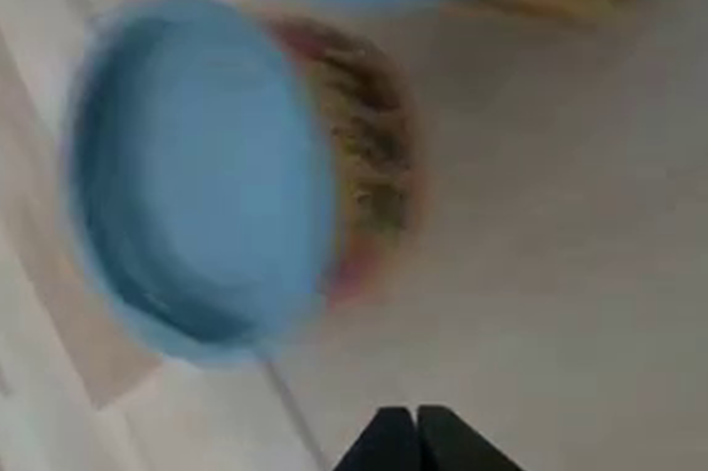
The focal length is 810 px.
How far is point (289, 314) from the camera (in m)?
0.136
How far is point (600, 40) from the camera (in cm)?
12.8
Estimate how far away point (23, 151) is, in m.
0.288
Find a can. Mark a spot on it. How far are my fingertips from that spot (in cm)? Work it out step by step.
Where the fingertips would meet: pixel (409, 446), depth ~ 10.9 cm
Can: pixel (240, 178), depth ~ 14.0 cm
Ahead = object depth - fingertip depth = 14.0 - 10.9 = 3.1 cm
Right of the fingertips ~ -2.6 cm
Down from the fingertips ~ -4.1 cm
Straight-line distance = sqrt(ahead**2 + right**2 + down**2) = sqrt(3.1**2 + (-2.6)**2 + (-4.1)**2) = 5.8 cm
